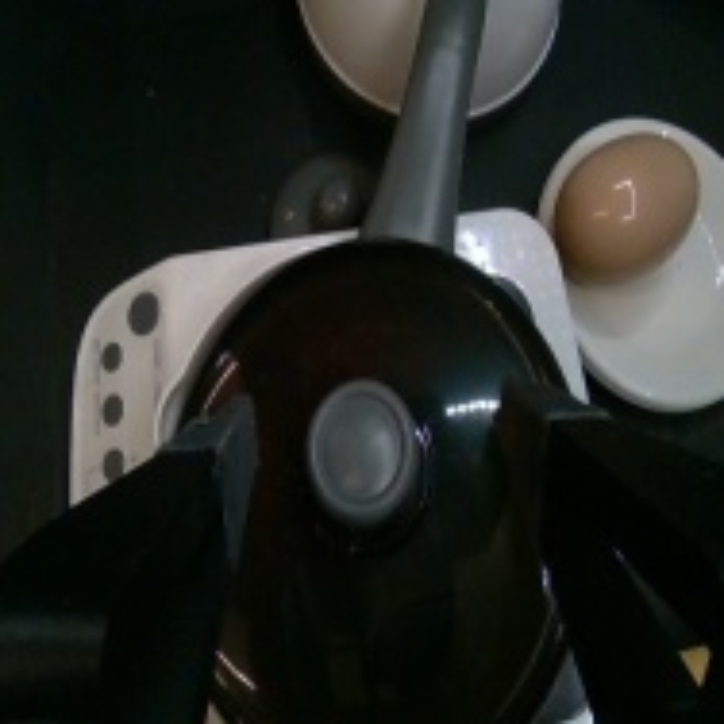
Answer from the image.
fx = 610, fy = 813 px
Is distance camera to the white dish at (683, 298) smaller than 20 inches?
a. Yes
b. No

a

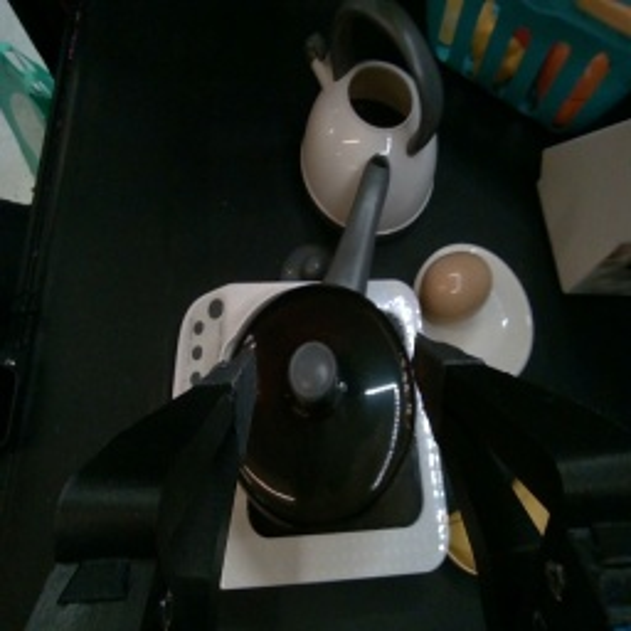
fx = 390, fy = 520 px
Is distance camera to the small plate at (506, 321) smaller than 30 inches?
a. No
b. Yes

b

